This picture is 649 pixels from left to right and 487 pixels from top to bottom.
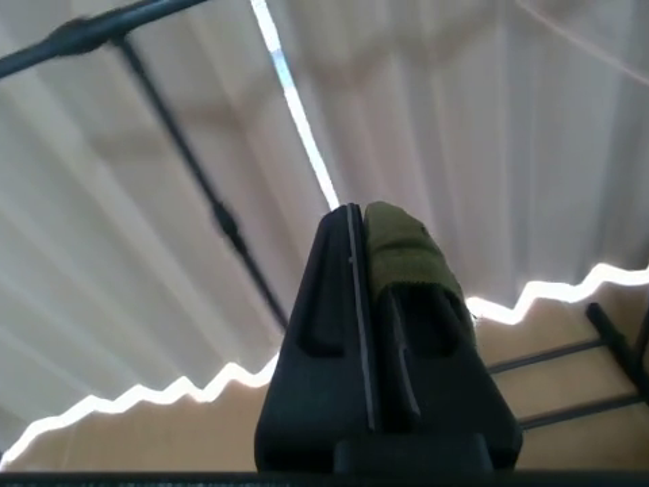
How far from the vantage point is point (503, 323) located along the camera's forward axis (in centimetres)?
130.9

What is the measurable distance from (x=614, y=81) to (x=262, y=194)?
2.402 ft

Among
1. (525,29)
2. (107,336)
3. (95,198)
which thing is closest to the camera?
(525,29)

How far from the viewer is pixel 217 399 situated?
1463 millimetres

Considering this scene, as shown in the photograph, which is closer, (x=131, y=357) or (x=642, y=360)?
(x=642, y=360)

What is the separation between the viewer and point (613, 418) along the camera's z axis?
1.062 meters

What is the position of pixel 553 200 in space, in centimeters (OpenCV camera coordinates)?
(52.5, -9.8, 101.5)

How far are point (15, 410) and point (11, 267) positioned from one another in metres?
0.662

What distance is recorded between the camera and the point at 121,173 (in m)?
0.970

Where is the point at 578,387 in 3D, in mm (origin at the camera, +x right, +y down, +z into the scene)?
(654, 373, 1140)

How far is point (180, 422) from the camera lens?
144.3 cm

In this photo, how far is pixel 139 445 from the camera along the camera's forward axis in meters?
1.434

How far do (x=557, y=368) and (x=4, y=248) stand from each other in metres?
1.441

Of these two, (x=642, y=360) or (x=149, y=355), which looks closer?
(x=642, y=360)

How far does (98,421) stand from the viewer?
154.5cm

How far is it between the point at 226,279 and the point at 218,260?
0.070 meters

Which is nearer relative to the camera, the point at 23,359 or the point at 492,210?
the point at 492,210

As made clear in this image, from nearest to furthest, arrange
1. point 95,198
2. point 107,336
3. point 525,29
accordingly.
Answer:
1. point 525,29
2. point 95,198
3. point 107,336

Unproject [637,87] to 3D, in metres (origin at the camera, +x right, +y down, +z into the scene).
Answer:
(0.597, -0.298, 0.840)

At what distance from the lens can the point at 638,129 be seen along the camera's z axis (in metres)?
0.897

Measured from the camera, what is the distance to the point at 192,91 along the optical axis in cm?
83.9

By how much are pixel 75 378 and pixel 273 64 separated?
47.02 inches

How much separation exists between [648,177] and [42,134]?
4.239 ft
